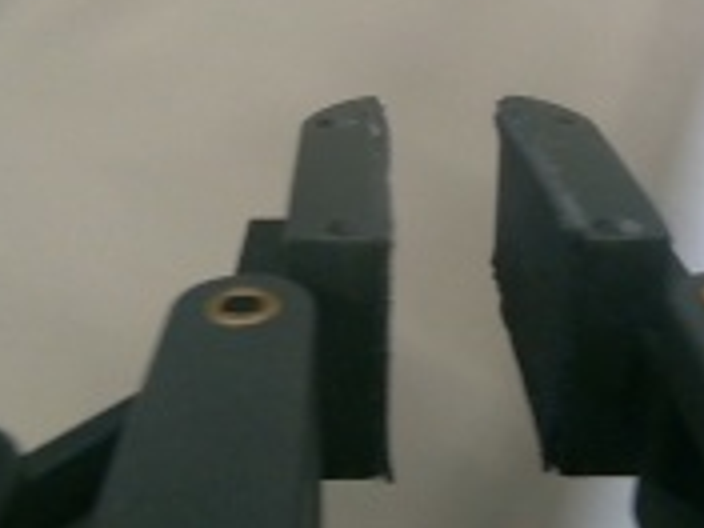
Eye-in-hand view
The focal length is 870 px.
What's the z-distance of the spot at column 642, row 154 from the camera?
15.2 cm
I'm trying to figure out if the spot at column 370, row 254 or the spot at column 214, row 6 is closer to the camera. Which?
The spot at column 370, row 254
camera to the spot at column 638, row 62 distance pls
16.2 cm
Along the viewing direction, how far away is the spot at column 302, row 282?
8.0 cm
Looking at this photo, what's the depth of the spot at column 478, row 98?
16.1 cm
